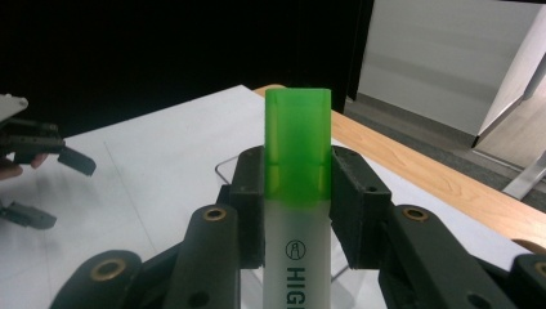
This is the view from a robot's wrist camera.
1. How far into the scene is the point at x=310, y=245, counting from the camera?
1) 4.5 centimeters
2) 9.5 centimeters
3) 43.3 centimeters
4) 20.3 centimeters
2
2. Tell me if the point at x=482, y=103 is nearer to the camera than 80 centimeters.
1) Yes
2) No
2
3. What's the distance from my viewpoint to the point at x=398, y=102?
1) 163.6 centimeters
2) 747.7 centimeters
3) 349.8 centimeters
1
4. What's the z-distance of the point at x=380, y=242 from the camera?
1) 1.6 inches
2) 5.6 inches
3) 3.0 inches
3
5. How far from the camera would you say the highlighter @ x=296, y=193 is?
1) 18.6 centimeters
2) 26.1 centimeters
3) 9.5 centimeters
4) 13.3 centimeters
3
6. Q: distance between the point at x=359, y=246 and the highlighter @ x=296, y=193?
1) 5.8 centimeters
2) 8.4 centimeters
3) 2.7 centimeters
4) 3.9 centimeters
3
